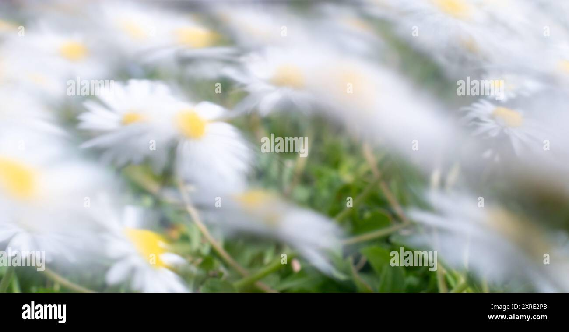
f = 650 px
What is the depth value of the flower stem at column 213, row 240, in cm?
11.6
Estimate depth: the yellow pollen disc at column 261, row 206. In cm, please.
11.6
